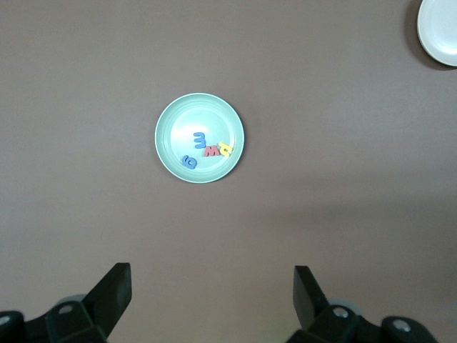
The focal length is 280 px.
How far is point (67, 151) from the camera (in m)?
0.65
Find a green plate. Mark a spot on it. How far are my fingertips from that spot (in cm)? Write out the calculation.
Where the fingertips would meet: at (213, 279), depth ≈ 16.4 cm
Green plate: at (198, 119), depth ≈ 63.3 cm
Ahead = object depth - fingertip depth = 63.3 - 16.4 = 46.9 cm
Right of the fingertips ≈ -6.2 cm
Down from the fingertips ≈ -18.7 cm
Distance = √(ahead² + right² + down²) = √(46.9² + (-6.2)² + (-18.7)²) = 50.9 cm
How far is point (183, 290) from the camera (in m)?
0.68
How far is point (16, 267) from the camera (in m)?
0.68
